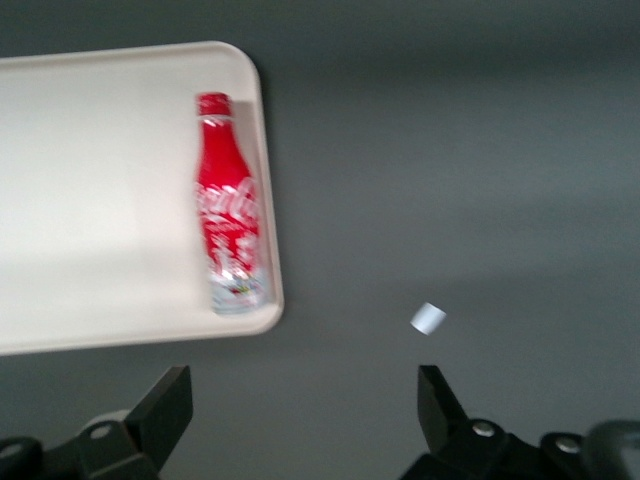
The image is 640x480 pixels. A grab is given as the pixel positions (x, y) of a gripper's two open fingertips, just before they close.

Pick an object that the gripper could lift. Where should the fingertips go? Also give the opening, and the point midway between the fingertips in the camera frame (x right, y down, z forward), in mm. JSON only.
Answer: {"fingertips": [[194, 211], [271, 204]], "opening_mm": 72, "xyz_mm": [-84, -30, 354]}

